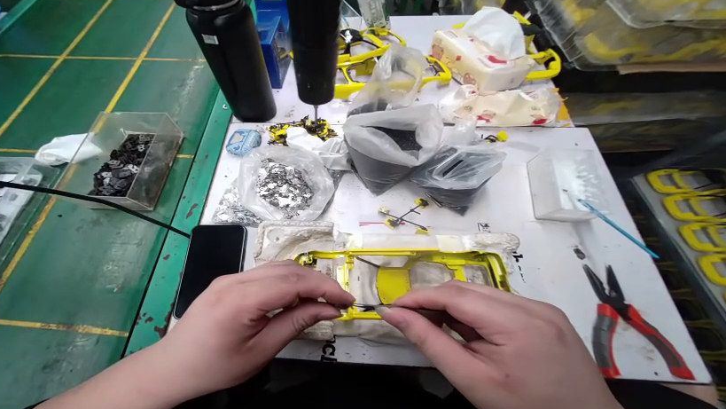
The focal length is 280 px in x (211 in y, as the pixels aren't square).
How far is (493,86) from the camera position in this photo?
1.803ft

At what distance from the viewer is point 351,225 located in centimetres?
39.2

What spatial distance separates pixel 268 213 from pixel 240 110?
0.856 feet

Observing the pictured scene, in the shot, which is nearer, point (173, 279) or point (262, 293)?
point (262, 293)

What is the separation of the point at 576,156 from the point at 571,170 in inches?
1.41

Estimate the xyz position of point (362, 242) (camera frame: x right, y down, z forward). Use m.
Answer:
(-0.002, 0.066, 0.370)

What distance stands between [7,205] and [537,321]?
2.302 ft

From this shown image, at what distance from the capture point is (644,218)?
3.269ft

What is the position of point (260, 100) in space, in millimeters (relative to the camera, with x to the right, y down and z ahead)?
(-169, -225, 447)

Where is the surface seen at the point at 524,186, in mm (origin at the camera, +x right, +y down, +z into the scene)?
(235, -34, 469)

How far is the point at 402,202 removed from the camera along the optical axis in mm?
426

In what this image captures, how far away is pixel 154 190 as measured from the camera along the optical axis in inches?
15.27

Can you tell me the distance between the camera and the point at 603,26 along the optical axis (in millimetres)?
572

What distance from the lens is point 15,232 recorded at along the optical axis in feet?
1.136

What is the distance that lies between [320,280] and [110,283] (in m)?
0.352

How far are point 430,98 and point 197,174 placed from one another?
464 millimetres

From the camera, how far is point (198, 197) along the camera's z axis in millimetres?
404

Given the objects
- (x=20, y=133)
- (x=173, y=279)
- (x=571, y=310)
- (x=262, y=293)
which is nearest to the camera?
(x=262, y=293)

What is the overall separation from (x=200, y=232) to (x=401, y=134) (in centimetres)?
33.3

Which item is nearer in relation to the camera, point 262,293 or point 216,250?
point 262,293

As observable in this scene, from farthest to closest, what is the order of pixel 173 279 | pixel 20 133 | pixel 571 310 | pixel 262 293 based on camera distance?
pixel 20 133
pixel 571 310
pixel 173 279
pixel 262 293

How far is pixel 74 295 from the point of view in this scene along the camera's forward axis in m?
0.315
